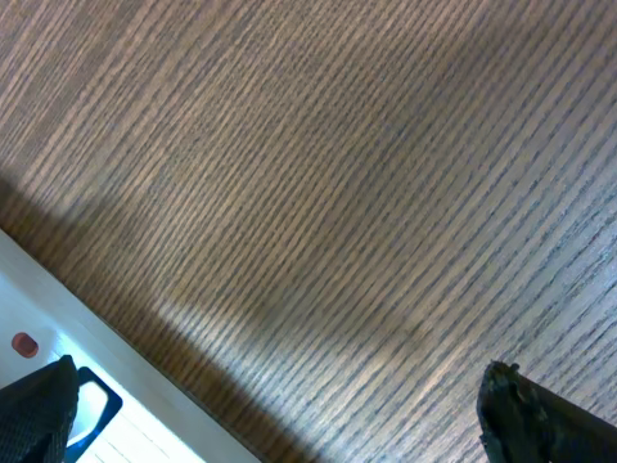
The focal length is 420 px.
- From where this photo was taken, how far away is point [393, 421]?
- around 0.117 meters
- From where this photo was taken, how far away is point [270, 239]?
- around 0.119 meters
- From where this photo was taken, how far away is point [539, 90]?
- around 0.110 meters
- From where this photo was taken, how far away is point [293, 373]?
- around 0.119 meters
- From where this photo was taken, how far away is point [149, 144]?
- around 0.122 meters
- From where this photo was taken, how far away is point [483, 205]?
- around 0.112 meters
